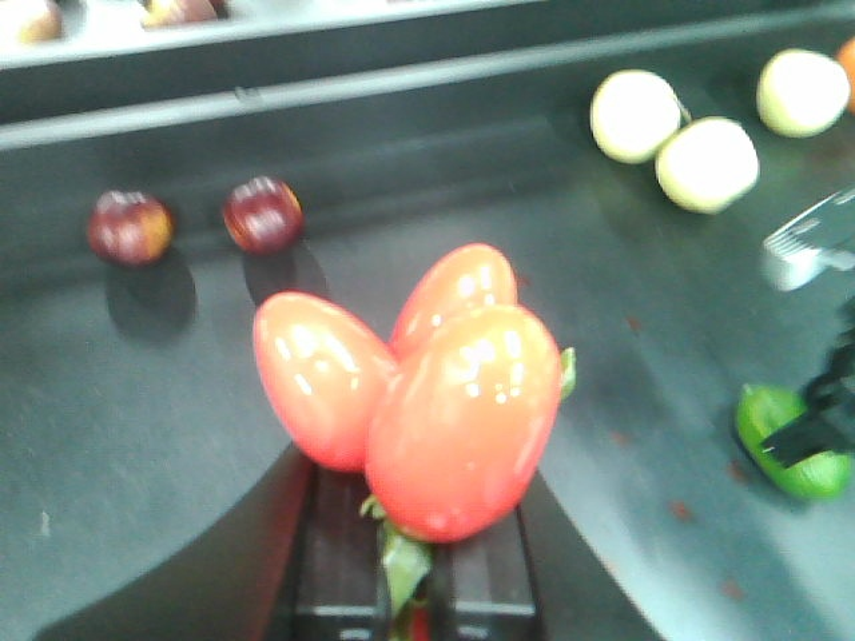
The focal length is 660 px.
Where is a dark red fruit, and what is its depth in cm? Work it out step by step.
Position in the image: (262, 212)
Edges: (230, 232), (296, 199)
Size in pixels = sqrt((296 - 230)^2 + (232 - 199)^2) = 74 px
Real size ≈ 6.0 cm
Depth = focal length * real size / size in pixels = 660 * 6.0 / 74 = 53.5 cm
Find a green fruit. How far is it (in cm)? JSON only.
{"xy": [767, 407], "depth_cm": 46.1}
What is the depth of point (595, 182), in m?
0.658
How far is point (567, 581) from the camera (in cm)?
7.4
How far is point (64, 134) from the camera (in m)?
0.562
